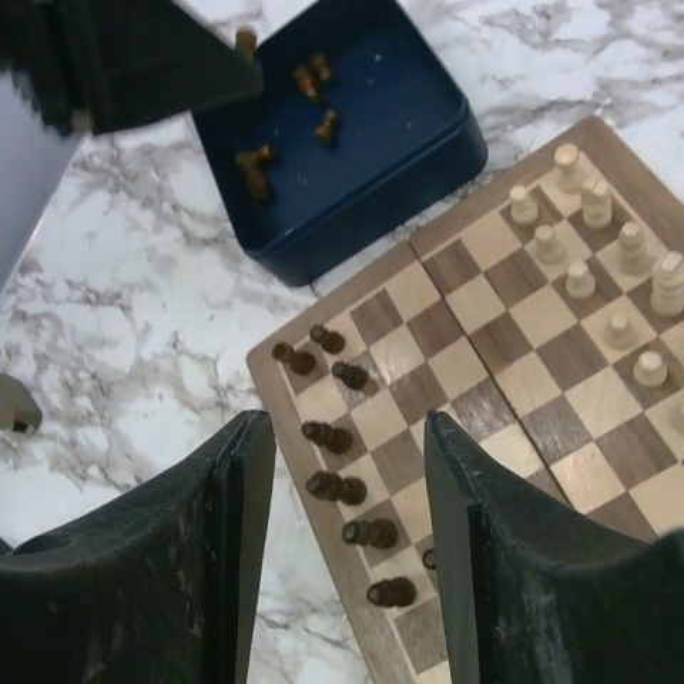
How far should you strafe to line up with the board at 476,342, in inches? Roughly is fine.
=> Probably 3 inches right.
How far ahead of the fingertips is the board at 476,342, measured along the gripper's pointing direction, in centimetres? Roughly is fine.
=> Estimated 16 centimetres.
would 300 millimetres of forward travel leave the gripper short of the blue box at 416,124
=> Yes
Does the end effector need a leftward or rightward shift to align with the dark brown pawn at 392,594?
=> Right, judging by the image.
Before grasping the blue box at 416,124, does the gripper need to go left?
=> No
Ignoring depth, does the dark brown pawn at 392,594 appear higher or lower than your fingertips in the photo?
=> The dark brown pawn at 392,594 is lower in the photo.
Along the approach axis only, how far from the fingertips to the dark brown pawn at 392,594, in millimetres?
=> 27 millimetres ahead.
